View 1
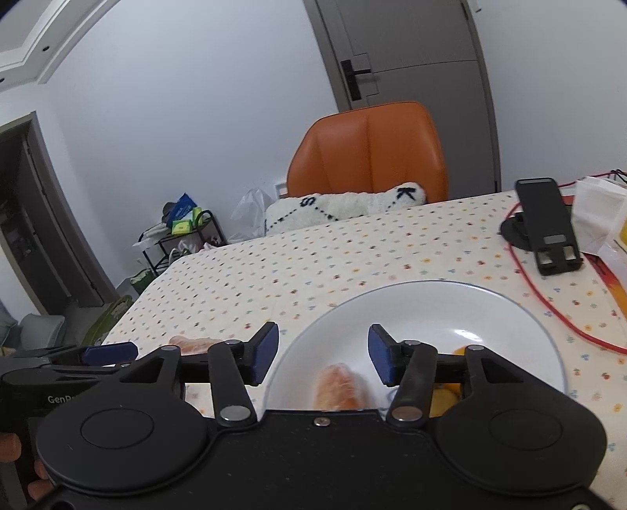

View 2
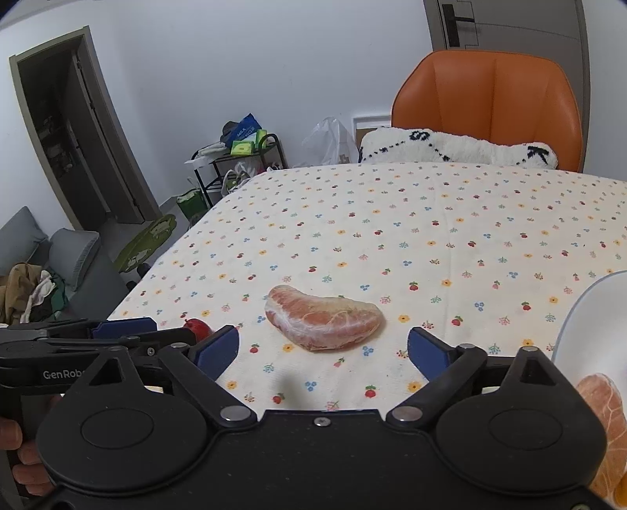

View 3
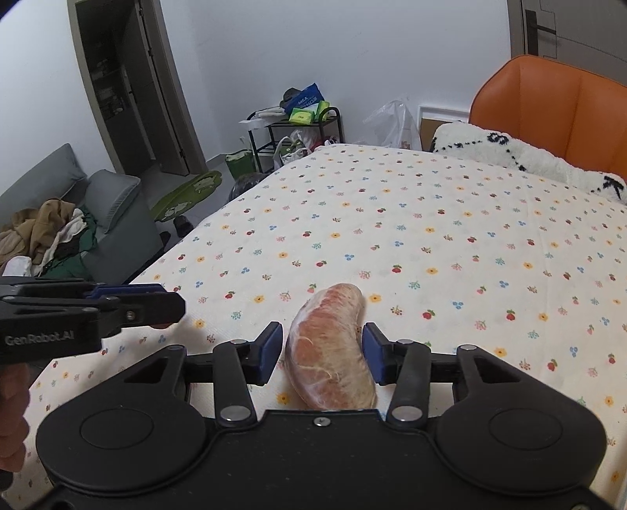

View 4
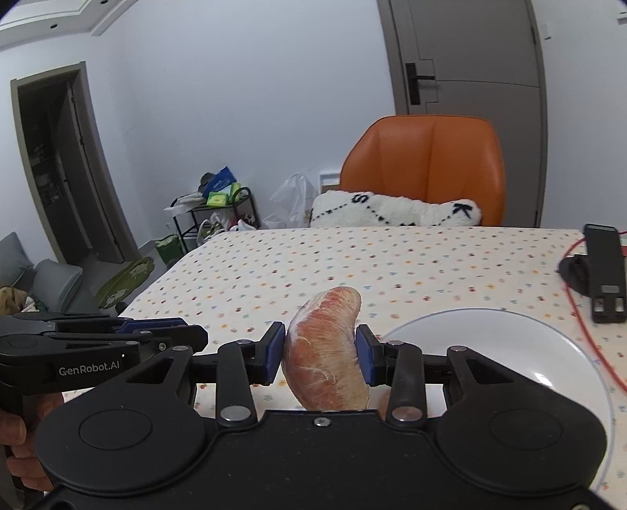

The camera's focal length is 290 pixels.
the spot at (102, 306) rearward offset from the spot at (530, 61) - 81 cm
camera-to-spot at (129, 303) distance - 179 cm
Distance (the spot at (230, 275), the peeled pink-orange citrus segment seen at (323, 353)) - 34 cm
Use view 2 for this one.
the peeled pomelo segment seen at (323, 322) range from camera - 18 cm
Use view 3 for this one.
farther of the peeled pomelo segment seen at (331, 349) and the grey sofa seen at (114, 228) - the grey sofa
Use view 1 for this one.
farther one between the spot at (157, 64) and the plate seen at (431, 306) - the spot at (157, 64)
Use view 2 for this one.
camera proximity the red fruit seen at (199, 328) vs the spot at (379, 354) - the spot at (379, 354)
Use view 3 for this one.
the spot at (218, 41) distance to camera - 169 cm
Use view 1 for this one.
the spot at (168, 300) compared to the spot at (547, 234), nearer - the spot at (547, 234)
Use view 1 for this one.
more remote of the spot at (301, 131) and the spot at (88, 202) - the spot at (88, 202)
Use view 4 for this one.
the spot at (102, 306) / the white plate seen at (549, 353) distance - 251 cm
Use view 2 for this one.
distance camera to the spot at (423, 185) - 33 cm
